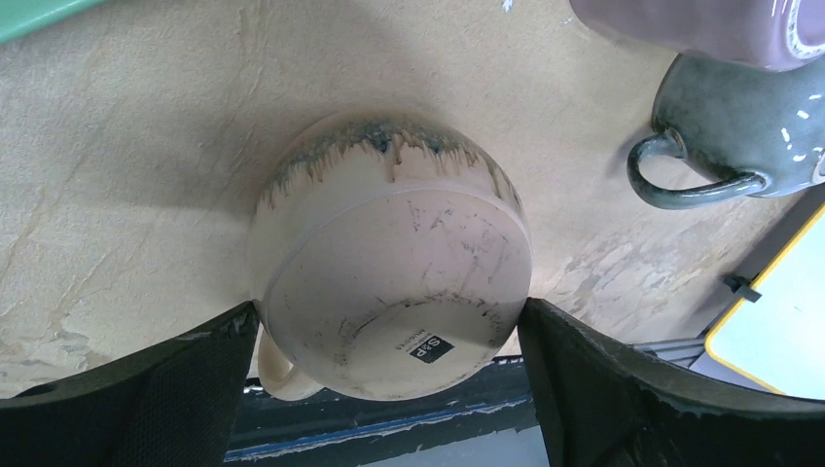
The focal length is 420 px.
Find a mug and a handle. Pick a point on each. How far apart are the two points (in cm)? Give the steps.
Mug: pixel (390, 257), depth ≈ 11.0 cm
Handle: pixel (663, 145), depth ≈ 25.5 cm
Offset across the image ≈ 17.0 cm
Depth offset = 25.5 - 11.0 = 14.5 cm
Distance = √(offset across the image² + depth offset²) = √(17.0² + 14.5²) = 22.3 cm
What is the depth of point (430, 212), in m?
0.11
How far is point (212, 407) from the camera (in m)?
0.11
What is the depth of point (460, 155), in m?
0.13
